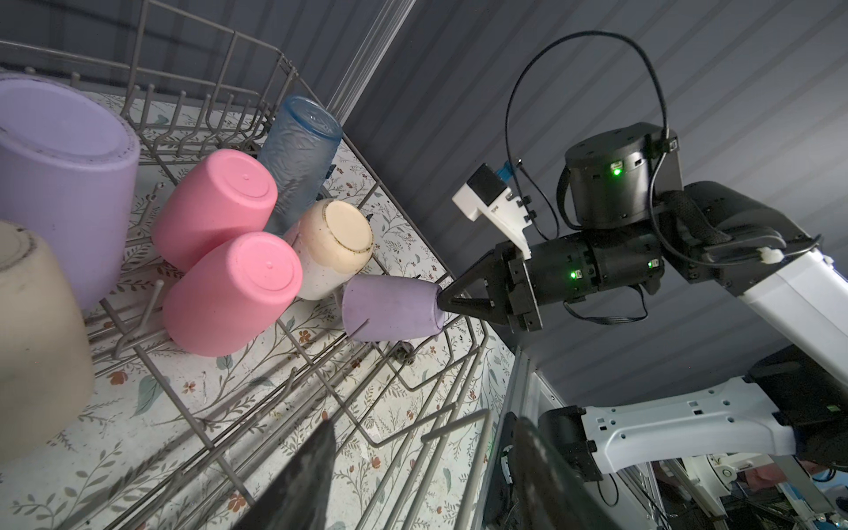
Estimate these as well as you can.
Does the lilac cup at (x=86, y=155) lie within pixel columns 0 to width / 2?
yes
If the lilac cup at (x=86, y=155) were picked up and set down right beside the beige cup at (x=331, y=238), would it have moved mostly toward the camera or away from the camera?
away from the camera
If the image were mirrored left-to-right, which side would the lilac cup at (x=86, y=155) be on relative to the beige cup at (x=331, y=238), left or right?
right
Would it be correct to say the beige cup at (x=331, y=238) sits farther from the lens than the lilac cup at (x=86, y=155)?
yes
